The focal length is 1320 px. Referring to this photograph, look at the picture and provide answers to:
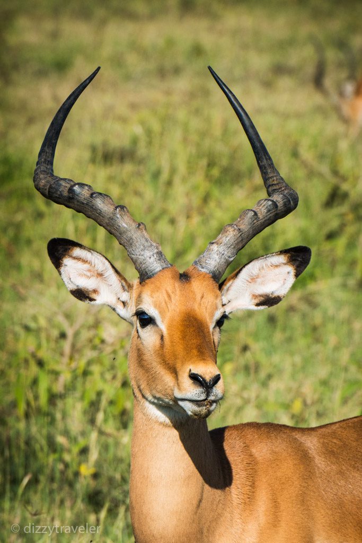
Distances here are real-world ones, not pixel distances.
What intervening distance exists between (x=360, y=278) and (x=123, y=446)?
4.78 m

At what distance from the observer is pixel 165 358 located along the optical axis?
16.9ft

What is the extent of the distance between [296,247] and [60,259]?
107 centimetres

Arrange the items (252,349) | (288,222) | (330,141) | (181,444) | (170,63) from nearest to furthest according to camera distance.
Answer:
(181,444), (252,349), (288,222), (330,141), (170,63)

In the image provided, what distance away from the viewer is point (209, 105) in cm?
2072

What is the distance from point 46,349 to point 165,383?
4033 millimetres

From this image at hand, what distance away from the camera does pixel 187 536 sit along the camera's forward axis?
523 centimetres

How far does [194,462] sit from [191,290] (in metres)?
0.71

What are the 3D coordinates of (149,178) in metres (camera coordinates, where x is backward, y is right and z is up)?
(-14.04, -0.34, 0.99)

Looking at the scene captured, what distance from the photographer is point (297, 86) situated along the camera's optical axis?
2659 centimetres

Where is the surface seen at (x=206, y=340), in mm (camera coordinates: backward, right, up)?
(-5098, 100, -266)

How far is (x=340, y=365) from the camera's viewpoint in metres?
9.91

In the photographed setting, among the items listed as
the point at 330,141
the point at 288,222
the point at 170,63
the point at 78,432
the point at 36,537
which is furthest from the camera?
the point at 170,63

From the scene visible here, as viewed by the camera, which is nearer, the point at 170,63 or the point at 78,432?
the point at 78,432

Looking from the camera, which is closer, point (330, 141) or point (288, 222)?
point (288, 222)

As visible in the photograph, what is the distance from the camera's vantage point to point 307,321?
11187 mm

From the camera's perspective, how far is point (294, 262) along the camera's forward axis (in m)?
6.16

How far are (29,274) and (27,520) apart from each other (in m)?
4.87

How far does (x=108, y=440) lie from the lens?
806 centimetres

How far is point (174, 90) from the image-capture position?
23.6 m

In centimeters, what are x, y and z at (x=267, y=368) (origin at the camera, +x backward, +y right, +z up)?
(-970, 64, -72)

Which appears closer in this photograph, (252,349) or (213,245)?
(213,245)

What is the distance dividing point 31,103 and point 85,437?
14523 mm
